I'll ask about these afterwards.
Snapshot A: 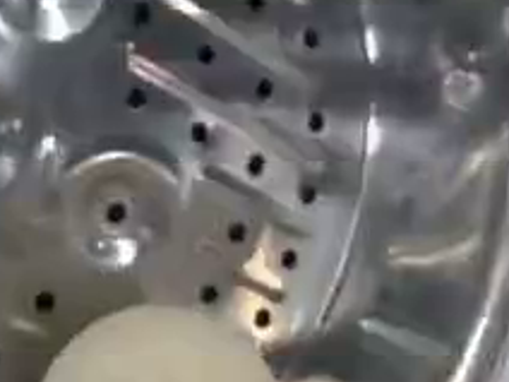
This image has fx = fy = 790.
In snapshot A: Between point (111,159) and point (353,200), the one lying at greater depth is point (353,200).
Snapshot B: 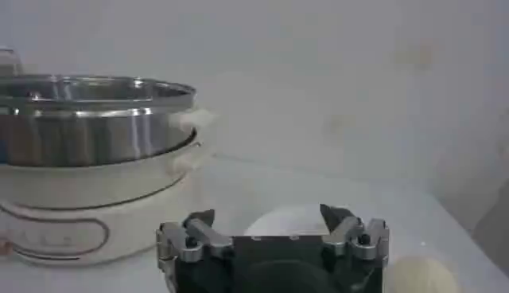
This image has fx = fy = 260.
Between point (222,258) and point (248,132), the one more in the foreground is point (222,258).
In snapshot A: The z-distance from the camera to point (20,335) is 225 mm.
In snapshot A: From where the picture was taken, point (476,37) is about 236 mm away.
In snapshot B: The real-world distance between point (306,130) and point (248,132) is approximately 156 mm.
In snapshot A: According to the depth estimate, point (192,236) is 254 mm from the camera.
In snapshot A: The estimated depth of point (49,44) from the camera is 224 mm.
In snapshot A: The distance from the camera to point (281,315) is 275 mm.
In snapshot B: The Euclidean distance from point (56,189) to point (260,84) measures 502 mm.
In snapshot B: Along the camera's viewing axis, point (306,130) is 680 mm out.
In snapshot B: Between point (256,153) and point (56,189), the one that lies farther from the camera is point (256,153).
